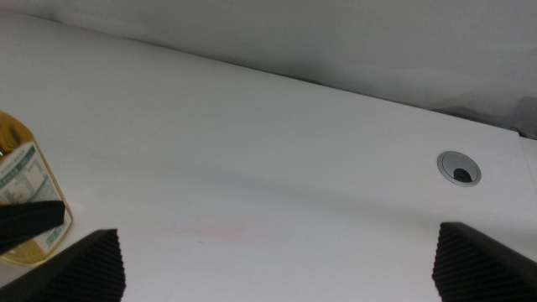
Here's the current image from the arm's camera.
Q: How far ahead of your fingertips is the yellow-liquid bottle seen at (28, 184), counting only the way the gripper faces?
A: ~15.0 cm
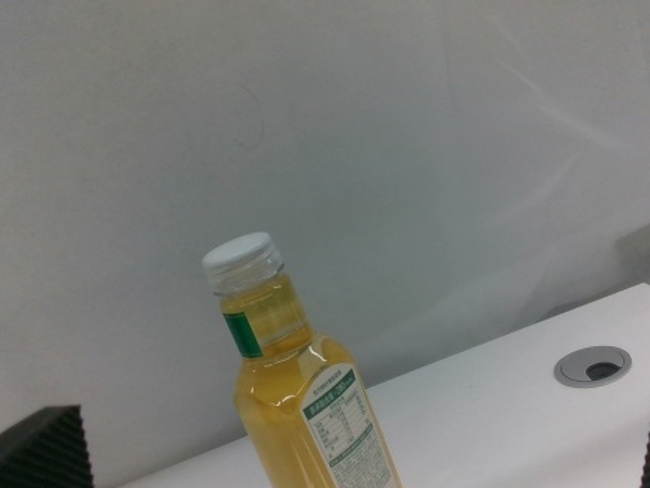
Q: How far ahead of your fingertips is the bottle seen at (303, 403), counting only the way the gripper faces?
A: ~19.9 cm
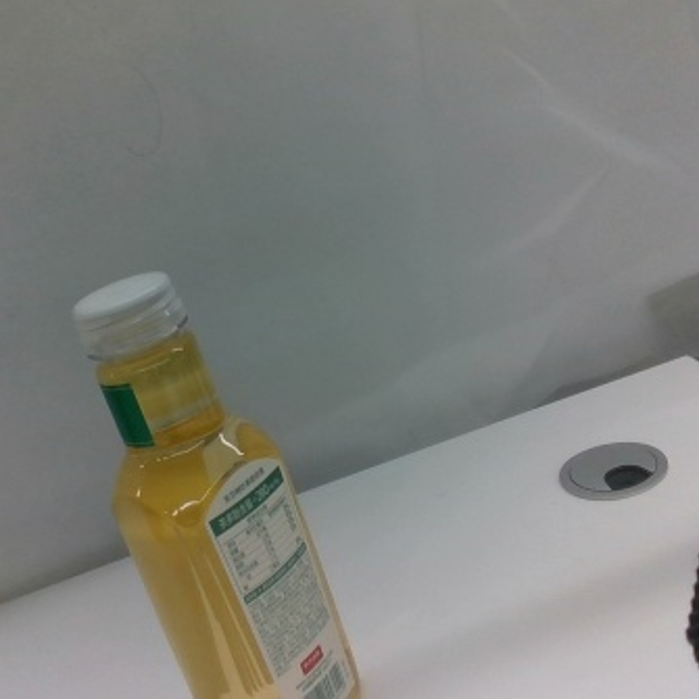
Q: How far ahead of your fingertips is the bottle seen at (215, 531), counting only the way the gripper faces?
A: ~19.8 cm
